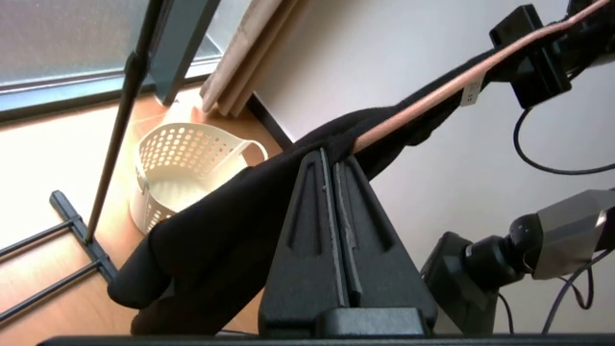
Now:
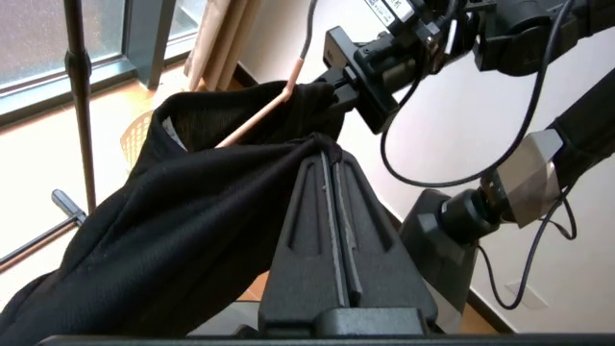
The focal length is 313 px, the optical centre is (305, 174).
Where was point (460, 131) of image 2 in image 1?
[463, 183]
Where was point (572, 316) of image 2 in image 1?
out of view
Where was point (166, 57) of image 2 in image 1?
[187, 76]
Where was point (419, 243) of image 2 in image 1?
[444, 284]
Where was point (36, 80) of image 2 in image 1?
[58, 80]
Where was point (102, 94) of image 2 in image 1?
[113, 104]
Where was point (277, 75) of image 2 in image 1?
[290, 110]
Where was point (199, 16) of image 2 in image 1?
[225, 44]
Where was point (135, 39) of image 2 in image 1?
[160, 56]
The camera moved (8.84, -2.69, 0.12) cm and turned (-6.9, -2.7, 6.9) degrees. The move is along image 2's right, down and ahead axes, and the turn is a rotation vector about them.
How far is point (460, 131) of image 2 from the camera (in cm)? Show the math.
Same point in image 1: (463, 183)
Lens distortion: small
Corrected for the turn = (463, 183) rotated by (6.9, 2.7, -6.9) degrees = (481, 124)
Disparity in x = 481 - 460 = 21 px
Pixels from centre = 481 - 305 = 176 px
Depth = (focal length × move right - pixels from centre × move ahead) / disparity = (313 × 8.84 - 176 × 0.12) / 21 = (2766.92 - 21.12) / 21 = 2745.8 / 21 = 130.8 cm
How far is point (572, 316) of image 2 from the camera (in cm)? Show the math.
Same point in image 1: out of view, so can't triangulate
Depth by eye ≈ 143.2 cm
